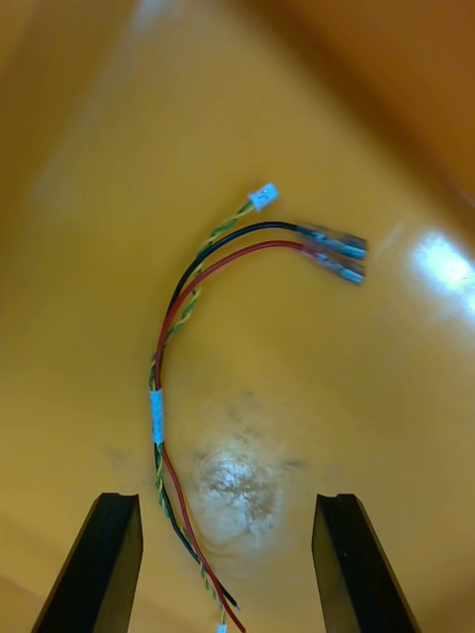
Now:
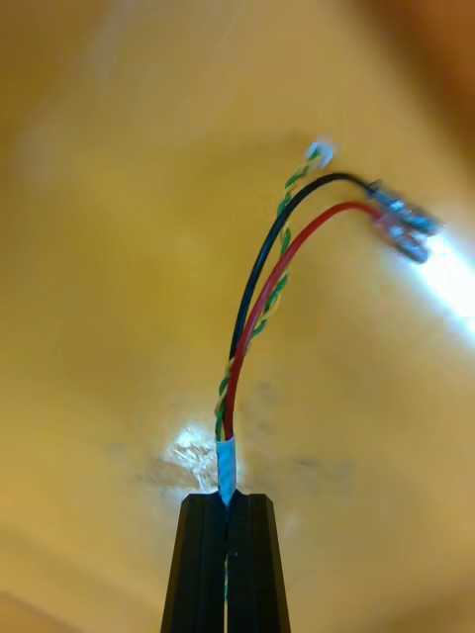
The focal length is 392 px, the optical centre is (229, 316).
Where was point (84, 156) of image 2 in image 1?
[73, 202]
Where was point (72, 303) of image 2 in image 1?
[73, 326]
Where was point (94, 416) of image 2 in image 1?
[99, 427]
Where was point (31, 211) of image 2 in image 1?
[33, 250]
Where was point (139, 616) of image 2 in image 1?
[155, 618]
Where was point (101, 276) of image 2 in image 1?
[95, 302]
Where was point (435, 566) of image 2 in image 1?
[437, 565]
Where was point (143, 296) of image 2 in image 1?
[132, 317]
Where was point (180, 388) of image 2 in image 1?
[172, 397]
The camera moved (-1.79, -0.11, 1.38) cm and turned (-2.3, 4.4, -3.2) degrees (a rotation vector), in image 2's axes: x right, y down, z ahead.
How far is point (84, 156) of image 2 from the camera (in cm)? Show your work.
Match in image 1: (73, 202)
Lens distortion: small
With the camera's turn undone = (73, 202) rotated by (2.3, -4.4, 3.2) degrees = (42, 171)
Shift in x = 42 - 84 = -42 px
Pixels from centre = 42 - 229 = -187 px
Depth = (focal length * move right - pixels from centre * move ahead) / shift = (392 * (-1.79) - (-187) * 1.38) / (-42) = (-701.68 - (-258.06)) / (-42) = -443.62 / (-42) = 10.6 cm
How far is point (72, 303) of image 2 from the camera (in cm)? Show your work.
Match in image 1: (73, 326)
Lens distortion: small
With the camera's turn undone = (73, 326) rotated by (2.3, -4.4, 3.2) degrees = (37, 300)
Shift in x = 37 - 72 = -35 px
Pixels from centre = 37 - 229 = -192 px
Depth = (focal length * move right - pixels from centre * move ahead) / shift = (392 * (-1.79) - (-192) * 1.38) / (-35) = (-701.68 - (-264.96)) / (-35) = -436.72 / (-35) = 12.5 cm
